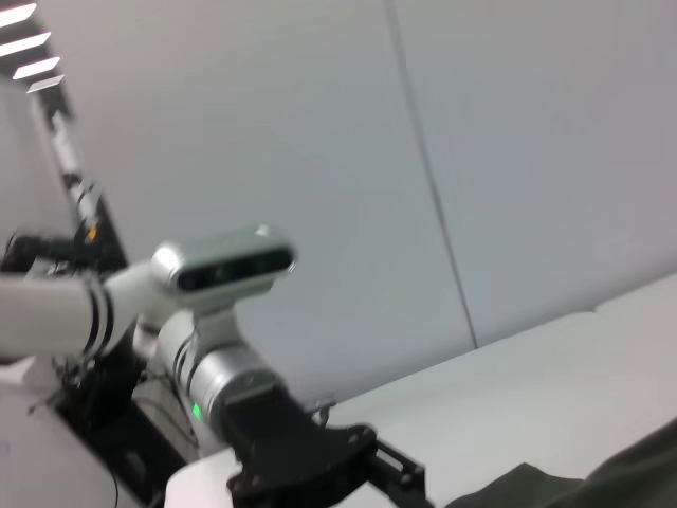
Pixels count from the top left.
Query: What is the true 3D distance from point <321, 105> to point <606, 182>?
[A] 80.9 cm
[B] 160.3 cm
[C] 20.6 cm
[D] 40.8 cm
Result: D
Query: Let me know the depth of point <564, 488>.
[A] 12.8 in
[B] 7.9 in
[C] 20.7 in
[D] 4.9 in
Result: C
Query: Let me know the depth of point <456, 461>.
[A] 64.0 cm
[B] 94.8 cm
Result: A
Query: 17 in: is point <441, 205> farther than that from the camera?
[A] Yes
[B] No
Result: A
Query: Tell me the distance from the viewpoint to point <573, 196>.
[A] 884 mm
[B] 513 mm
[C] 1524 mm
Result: A
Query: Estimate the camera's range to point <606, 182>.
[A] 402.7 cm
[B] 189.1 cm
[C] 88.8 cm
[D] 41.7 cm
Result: C
